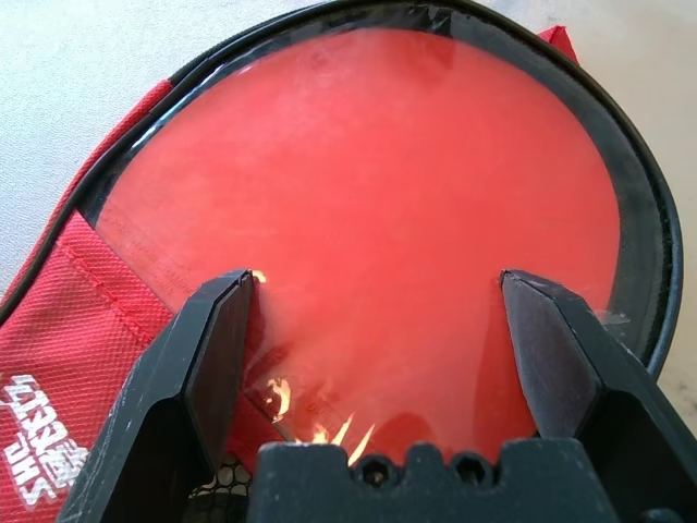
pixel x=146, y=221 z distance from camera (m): 0.132
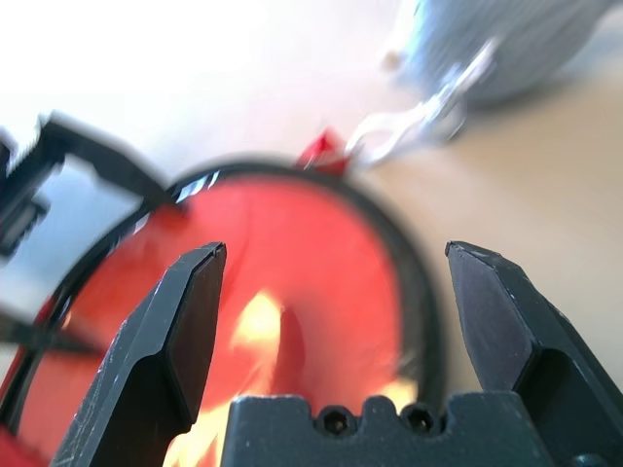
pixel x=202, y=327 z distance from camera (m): 0.096
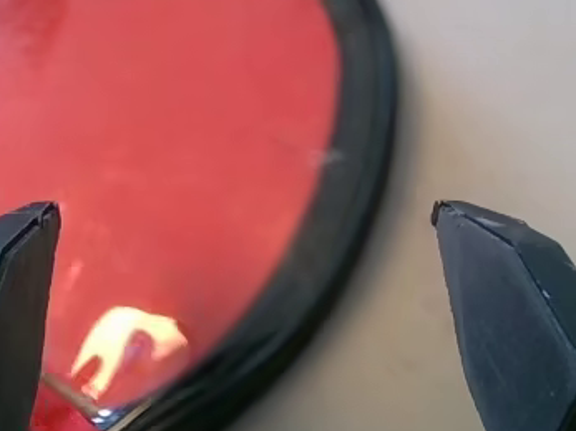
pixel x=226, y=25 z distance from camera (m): 0.189
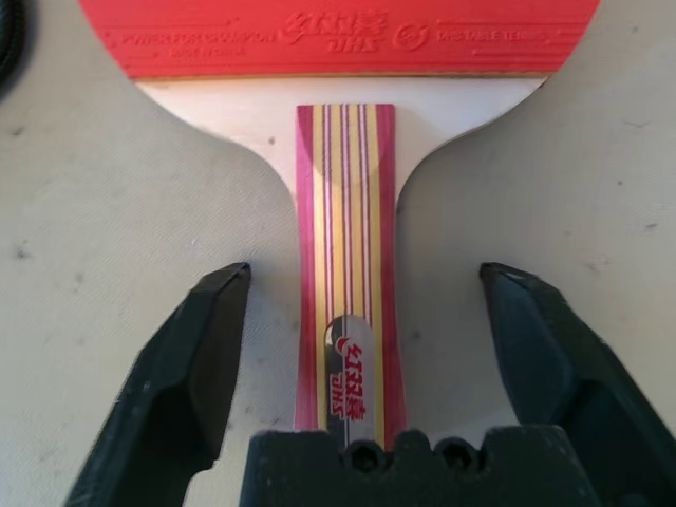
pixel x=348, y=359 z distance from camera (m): 0.109
